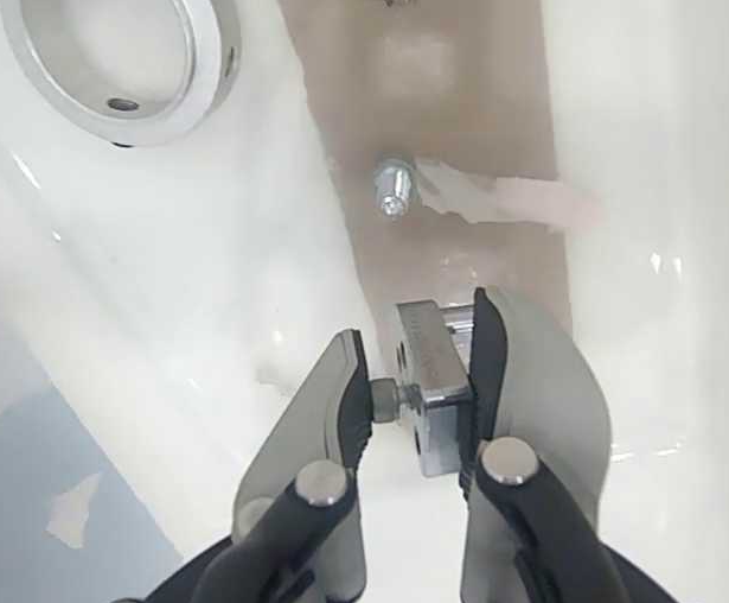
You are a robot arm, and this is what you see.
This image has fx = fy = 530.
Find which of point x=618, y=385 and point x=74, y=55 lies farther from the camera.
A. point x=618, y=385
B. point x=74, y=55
A

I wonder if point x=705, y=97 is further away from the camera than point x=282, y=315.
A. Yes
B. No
B

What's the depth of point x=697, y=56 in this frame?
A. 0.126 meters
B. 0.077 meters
A

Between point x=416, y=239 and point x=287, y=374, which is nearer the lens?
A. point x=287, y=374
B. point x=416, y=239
B

